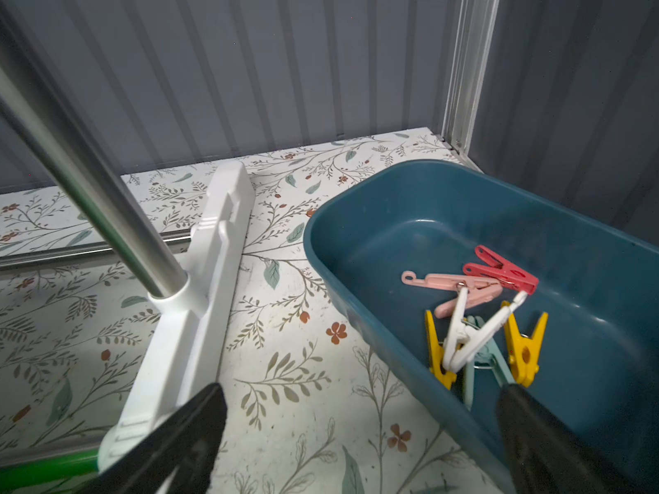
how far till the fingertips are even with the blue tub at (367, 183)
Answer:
~174 mm
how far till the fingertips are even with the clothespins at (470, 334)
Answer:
~73 mm
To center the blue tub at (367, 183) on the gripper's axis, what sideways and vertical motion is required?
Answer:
left: 1 mm and up: 23 mm
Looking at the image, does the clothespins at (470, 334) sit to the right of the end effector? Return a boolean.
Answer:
true
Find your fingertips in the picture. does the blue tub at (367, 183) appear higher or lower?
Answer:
higher
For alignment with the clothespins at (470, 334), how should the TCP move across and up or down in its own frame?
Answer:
right: 67 mm and down: 41 mm
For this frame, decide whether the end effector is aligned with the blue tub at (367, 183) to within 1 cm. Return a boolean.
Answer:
false
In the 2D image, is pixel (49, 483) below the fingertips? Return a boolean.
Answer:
true
